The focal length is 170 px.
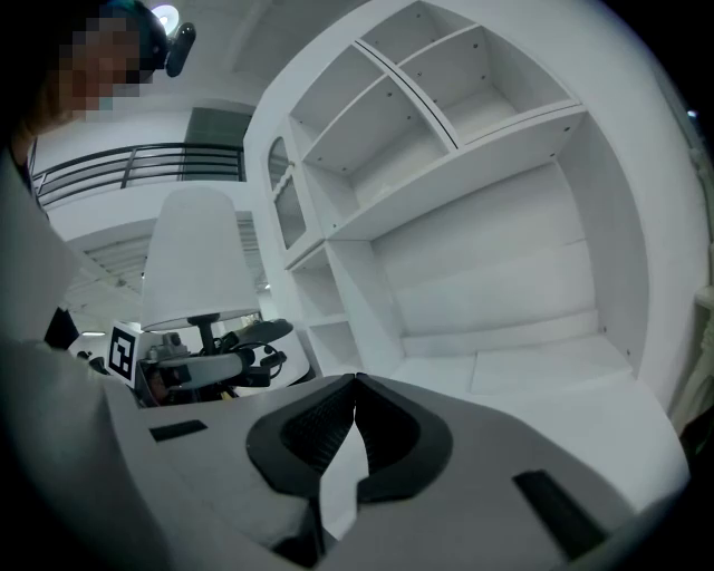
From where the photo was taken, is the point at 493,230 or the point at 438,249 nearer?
the point at 493,230

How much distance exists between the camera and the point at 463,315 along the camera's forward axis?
51.1 centimetres

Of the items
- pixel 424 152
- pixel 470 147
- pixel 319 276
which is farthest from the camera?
pixel 319 276

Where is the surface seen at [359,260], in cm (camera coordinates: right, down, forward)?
(0.7, -9.4, 58.9)

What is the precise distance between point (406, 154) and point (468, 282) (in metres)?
0.49

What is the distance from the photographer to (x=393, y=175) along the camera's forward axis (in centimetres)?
55.0

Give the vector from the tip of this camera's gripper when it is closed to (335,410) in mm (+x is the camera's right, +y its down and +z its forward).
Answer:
(-6, 16, -25)

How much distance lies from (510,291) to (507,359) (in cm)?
19.8

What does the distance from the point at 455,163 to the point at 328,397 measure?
39.6 cm

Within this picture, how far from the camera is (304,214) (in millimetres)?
521

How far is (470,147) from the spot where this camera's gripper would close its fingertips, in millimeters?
377

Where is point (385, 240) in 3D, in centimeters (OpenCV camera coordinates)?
(11.0, -18.5, 65.0)

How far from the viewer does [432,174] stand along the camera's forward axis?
0.28 meters

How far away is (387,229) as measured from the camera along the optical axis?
582 millimetres

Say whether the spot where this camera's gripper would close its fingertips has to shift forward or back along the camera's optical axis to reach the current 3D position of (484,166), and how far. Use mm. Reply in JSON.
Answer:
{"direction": "forward", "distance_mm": 165}

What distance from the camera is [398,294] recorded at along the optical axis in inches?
26.14

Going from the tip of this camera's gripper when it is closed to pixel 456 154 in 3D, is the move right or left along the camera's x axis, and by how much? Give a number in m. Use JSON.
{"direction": "right", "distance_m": 0.185}

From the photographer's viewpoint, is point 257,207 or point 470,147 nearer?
point 470,147

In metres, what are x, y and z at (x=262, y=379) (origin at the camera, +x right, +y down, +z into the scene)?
(-0.116, 0.114, 0.176)

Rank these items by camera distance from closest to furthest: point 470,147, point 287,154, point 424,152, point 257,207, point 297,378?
1. point 470,147
2. point 424,152
3. point 287,154
4. point 297,378
5. point 257,207

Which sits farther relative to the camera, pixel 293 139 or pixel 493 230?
pixel 293 139

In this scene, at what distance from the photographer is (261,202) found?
147.1 centimetres

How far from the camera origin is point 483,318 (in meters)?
0.47

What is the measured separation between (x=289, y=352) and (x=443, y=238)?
103.0 centimetres

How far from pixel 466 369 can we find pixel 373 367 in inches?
11.38

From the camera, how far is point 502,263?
404 millimetres

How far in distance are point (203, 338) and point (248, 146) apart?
108.09 inches
